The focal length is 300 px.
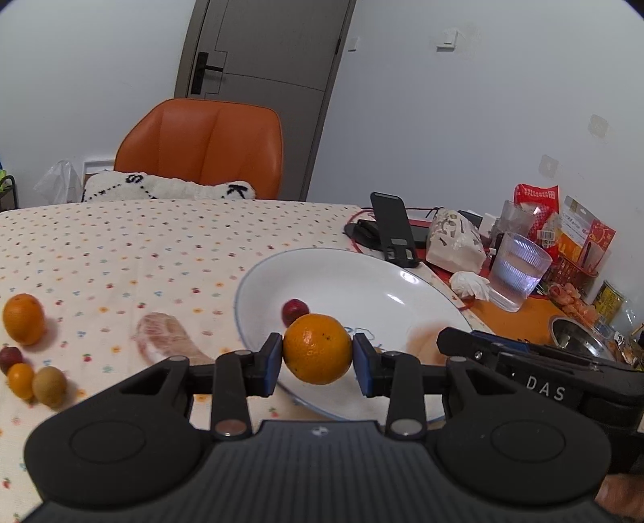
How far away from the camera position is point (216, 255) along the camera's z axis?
0.33 meters

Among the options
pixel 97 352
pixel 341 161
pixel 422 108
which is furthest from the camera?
pixel 341 161

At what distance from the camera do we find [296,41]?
132.1cm

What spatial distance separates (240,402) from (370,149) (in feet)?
4.60

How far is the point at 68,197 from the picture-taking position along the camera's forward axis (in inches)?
41.73

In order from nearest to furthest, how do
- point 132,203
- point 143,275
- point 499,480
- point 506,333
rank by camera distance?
point 499,480 < point 143,275 < point 506,333 < point 132,203

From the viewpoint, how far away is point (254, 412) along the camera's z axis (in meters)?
0.18

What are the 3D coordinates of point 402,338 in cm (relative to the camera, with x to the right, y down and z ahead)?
(7.7, 6.4, 26.9)

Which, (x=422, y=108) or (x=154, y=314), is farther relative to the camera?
(x=422, y=108)

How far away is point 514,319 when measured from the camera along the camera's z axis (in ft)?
1.20

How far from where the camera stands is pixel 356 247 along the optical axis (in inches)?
16.99

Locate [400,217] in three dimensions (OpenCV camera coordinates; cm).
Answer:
(12.1, -7.8, 43.9)

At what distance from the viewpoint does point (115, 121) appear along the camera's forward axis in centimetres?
116.3

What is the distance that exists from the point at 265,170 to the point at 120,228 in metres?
0.41

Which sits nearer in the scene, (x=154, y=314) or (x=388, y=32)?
(x=154, y=314)

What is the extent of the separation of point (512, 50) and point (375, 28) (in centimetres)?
84.4

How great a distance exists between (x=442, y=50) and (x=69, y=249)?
49.92 inches

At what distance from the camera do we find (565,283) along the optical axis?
495mm

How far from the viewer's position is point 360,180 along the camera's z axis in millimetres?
1404

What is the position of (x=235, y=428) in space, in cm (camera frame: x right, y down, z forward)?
(-2.0, 3.7, 6.1)

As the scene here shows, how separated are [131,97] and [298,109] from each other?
3.137 ft

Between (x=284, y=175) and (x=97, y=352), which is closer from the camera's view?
(x=97, y=352)
